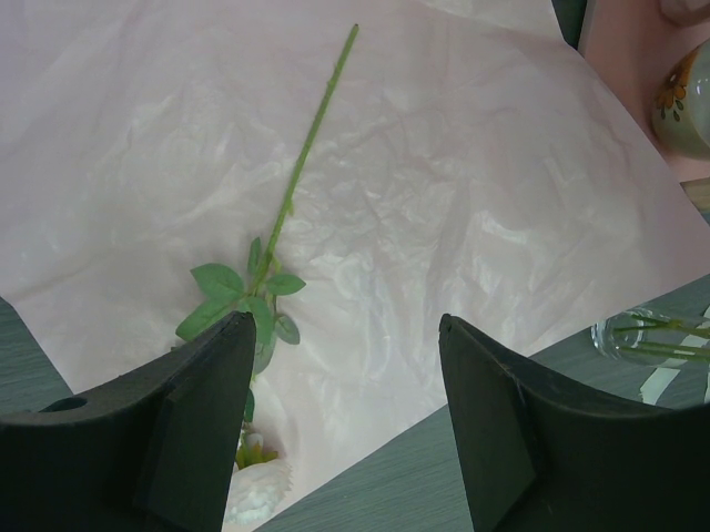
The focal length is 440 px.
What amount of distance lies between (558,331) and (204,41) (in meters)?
0.413

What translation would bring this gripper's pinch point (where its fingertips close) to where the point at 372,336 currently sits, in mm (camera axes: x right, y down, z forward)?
(18, 45, 256)

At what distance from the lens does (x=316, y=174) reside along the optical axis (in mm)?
390

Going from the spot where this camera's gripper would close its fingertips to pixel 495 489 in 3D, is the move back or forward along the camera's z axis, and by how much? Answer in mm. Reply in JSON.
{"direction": "back", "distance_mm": 56}

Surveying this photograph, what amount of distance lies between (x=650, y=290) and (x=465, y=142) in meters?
0.216

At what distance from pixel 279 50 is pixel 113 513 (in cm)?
38.8

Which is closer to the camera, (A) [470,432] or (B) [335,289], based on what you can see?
(A) [470,432]

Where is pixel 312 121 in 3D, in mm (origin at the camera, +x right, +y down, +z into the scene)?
(-39, -131, 387)

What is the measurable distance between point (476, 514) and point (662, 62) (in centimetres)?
51.7

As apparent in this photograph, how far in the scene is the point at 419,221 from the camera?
411 mm

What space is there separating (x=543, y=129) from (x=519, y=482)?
404 mm

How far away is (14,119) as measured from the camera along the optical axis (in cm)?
33.4

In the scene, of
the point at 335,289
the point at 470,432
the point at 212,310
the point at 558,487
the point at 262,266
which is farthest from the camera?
the point at 335,289

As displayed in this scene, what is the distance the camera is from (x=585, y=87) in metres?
0.410

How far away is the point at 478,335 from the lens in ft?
0.377

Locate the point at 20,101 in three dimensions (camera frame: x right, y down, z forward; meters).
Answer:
(-0.261, -0.130, 0.335)

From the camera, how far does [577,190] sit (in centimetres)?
41.0

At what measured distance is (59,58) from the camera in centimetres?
33.8

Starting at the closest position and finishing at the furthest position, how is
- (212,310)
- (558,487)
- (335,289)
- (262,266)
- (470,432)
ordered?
(558,487) < (470,432) < (212,310) < (262,266) < (335,289)

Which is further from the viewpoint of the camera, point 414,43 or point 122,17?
point 414,43

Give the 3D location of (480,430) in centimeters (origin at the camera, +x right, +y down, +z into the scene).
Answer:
(3.0, 3.9, 10.3)

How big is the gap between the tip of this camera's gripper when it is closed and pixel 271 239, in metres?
0.237

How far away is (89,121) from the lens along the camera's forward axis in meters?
0.345

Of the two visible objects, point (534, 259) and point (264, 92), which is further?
point (534, 259)

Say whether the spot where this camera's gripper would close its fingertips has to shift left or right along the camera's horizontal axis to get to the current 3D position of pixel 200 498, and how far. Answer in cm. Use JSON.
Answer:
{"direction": "left", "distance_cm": 3.2}

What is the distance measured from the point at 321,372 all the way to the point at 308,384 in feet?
0.048

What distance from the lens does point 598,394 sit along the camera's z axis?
0.261 feet
